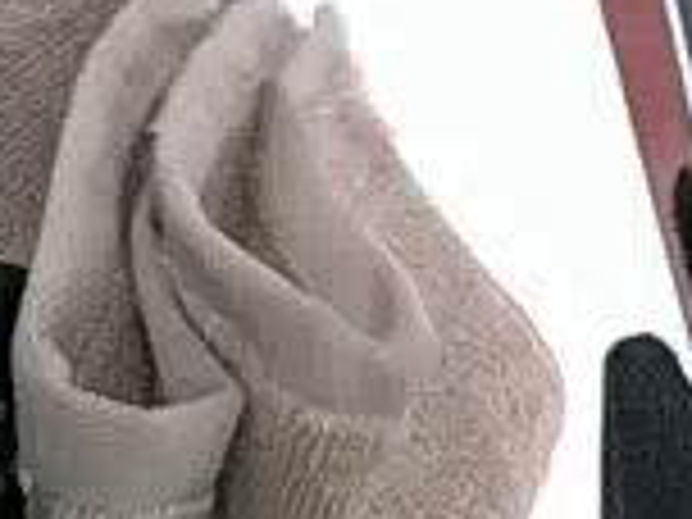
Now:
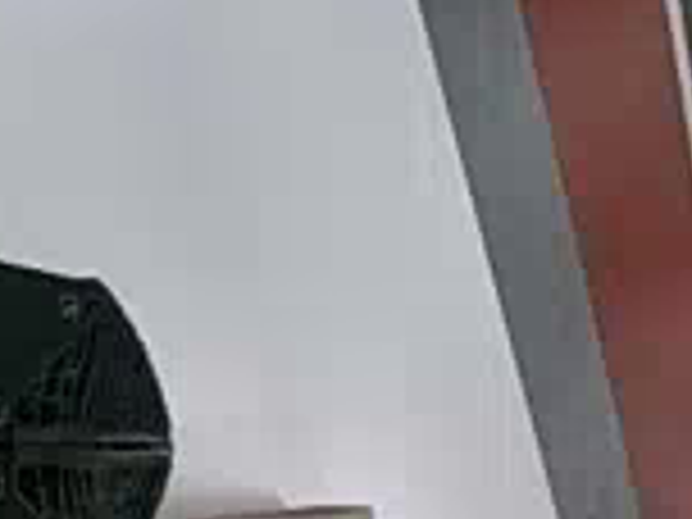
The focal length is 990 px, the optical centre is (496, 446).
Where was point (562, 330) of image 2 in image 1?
hidden
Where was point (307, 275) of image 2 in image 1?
out of view
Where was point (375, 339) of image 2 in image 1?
out of view
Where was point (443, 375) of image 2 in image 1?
out of view
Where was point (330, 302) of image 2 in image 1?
out of view
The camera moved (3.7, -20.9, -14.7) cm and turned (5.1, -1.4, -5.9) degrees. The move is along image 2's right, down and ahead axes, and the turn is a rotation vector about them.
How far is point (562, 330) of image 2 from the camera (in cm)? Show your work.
Match in image 1: hidden, so can't triangulate
Depth ≈ 231.7 cm
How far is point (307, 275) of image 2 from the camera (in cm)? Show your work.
Match in image 1: out of view, so can't triangulate
Depth ≈ 41.3 cm
